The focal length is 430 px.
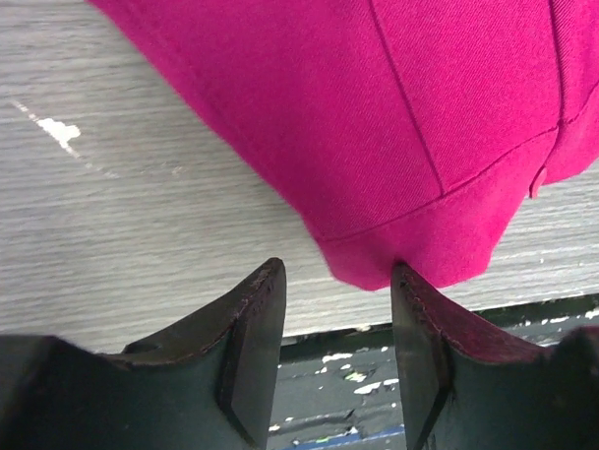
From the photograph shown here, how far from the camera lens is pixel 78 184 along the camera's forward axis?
0.156 meters

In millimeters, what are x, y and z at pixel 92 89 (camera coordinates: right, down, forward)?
(-66, -44, 143)

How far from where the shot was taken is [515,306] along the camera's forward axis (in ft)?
0.676

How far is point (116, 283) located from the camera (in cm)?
17.5

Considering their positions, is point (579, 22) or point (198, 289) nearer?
point (579, 22)

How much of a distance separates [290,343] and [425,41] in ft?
0.460

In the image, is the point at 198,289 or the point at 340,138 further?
the point at 198,289

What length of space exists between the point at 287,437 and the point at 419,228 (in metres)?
0.145

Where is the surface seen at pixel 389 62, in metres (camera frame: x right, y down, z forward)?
(0.026, -0.048, 0.122)

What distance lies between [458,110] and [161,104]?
0.319 ft

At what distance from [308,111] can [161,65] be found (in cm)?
4.5

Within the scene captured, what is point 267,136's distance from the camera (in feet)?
0.446

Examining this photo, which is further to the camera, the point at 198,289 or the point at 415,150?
the point at 198,289

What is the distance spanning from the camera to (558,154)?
14.3cm

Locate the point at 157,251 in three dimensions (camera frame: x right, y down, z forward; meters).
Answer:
(-0.054, 0.010, 0.170)

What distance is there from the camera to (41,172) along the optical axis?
0.502 feet

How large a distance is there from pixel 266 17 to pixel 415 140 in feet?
0.187

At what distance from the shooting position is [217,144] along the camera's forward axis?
154mm

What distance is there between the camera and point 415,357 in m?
0.093

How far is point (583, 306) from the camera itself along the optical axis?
209 mm

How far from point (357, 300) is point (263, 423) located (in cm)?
9.0
